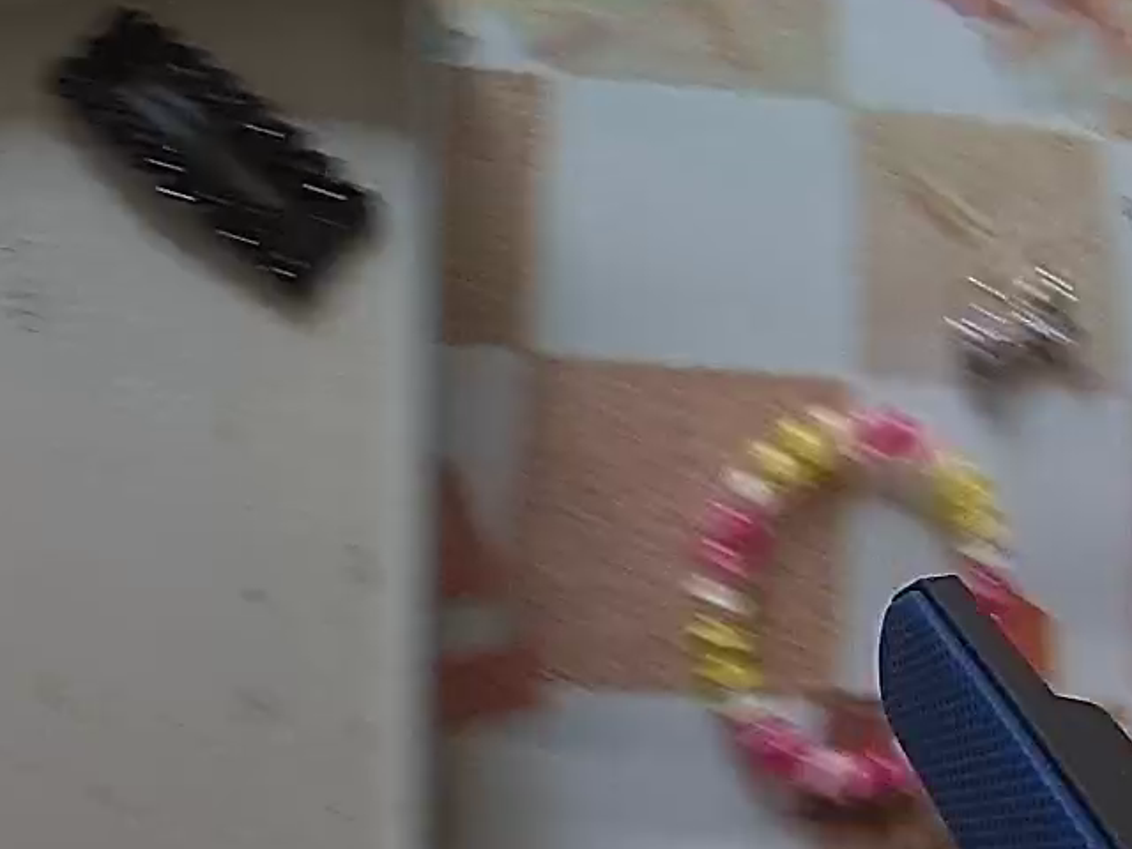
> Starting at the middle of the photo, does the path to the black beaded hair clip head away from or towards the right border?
away from
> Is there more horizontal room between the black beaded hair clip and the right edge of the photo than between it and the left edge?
yes
